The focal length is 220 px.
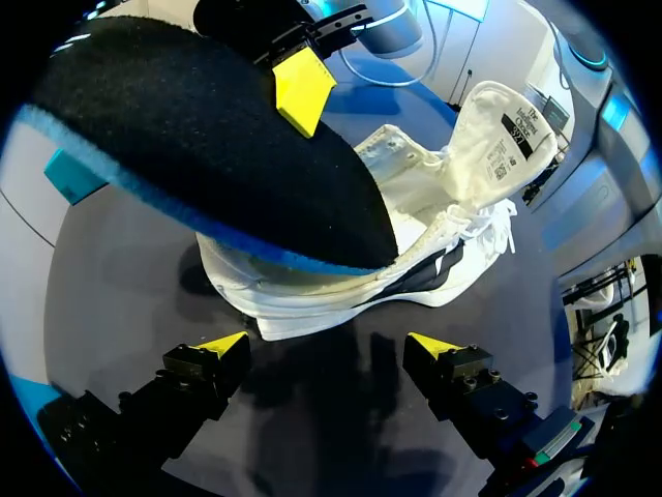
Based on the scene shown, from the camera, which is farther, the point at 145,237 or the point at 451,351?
the point at 145,237

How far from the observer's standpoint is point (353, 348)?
0.169 metres

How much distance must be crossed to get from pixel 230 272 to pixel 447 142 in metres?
0.391

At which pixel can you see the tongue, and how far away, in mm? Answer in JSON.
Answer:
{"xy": [486, 114], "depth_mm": 88}

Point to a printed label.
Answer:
(520, 133)

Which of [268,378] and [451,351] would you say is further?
[268,378]

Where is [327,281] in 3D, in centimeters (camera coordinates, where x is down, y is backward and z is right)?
(1.3, -10.4, -0.1)

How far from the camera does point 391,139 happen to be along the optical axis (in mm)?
106

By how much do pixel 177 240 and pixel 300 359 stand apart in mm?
181

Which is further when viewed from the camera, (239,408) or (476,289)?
(476,289)

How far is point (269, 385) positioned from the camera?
0.151m

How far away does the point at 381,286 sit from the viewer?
0.111 m

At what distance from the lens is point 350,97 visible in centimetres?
35.0

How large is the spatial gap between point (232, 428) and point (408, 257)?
7.63 inches

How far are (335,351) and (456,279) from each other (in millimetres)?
117

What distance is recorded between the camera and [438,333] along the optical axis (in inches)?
6.94

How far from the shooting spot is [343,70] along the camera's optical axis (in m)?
0.435

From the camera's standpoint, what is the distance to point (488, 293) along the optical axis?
195mm

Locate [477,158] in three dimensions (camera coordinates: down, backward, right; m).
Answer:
(-0.064, -0.113, 0.100)
